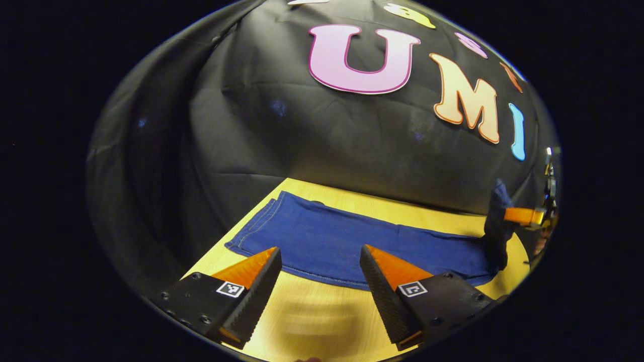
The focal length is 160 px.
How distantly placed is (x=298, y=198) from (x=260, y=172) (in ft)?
0.707

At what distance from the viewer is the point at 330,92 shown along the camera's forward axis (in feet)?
1.192

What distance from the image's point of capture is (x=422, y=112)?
33.9cm

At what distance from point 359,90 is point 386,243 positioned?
1.367 feet

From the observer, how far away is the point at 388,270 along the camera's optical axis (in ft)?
0.310

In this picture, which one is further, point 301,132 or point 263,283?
point 301,132

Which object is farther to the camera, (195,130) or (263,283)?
(195,130)

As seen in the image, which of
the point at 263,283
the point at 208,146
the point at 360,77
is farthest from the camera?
the point at 208,146

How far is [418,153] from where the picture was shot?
389mm

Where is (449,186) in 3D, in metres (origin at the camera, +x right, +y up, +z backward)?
(0.419, -0.007, -0.407)

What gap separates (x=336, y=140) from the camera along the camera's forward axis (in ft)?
1.379

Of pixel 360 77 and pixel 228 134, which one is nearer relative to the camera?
pixel 360 77

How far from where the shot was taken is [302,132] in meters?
0.427

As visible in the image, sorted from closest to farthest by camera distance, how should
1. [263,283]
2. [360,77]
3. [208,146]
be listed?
[263,283] → [360,77] → [208,146]

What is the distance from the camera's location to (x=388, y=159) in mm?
416

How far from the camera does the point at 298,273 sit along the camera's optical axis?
0.609 feet

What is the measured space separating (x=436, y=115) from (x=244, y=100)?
573 millimetres

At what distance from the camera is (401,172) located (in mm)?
425

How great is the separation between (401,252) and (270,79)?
1.922 ft

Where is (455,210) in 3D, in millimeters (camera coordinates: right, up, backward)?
(498, -112, -440)

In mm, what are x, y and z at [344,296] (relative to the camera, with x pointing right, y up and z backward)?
(29, -163, -157)

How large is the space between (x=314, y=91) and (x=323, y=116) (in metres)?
0.087

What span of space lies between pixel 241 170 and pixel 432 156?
1.968ft
